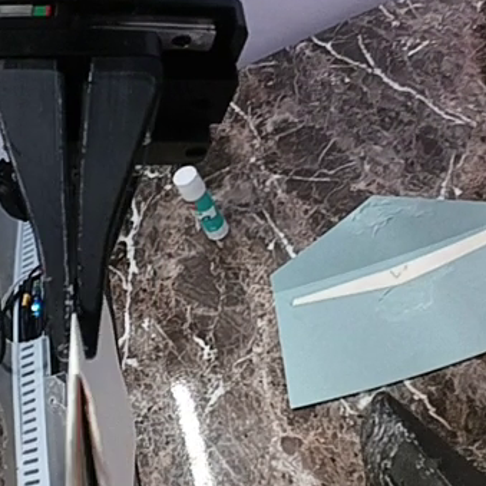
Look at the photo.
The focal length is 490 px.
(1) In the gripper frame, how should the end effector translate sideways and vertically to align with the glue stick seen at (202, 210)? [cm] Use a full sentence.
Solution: The gripper should go 1.8 centimetres to the right and 14.3 centimetres down.
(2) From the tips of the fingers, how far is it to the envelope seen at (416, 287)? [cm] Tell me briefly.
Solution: I estimate 33.9 centimetres.
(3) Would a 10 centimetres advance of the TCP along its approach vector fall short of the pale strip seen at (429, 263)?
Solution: yes
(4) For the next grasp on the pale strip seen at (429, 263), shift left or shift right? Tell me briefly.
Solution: Right, judging by the image.
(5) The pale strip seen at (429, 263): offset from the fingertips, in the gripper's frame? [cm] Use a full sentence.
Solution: Move the gripper 20.9 centimetres to the right, 14.3 centimetres down and 24.7 centimetres forward.
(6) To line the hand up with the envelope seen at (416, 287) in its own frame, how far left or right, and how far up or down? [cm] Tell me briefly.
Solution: Shift 19.3 centimetres to the right and 15.6 centimetres down.
